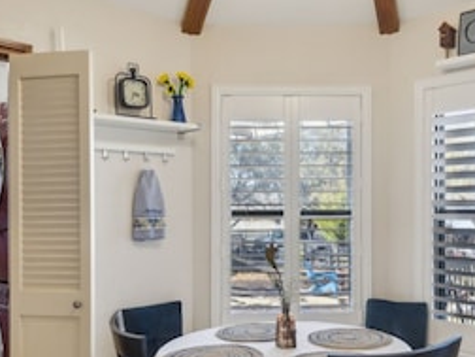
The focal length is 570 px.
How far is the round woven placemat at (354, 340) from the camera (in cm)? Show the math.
Edge pixels: (307, 339), (390, 339)
Physical span ≈ 36.8 cm
Span in the image = 390 − 307 = 83 px
Distance = focal length × physical span / span in the image = 570 × 36.8 / 83 = 252.7 cm
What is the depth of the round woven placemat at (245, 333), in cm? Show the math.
Edge pixels: (216, 333), (275, 333)
Physical span ≈ 27.2 cm
Span in the image = 275 − 216 = 59 px
Distance = focal length × physical span / span in the image = 570 × 27.2 / 59 = 262.8 cm
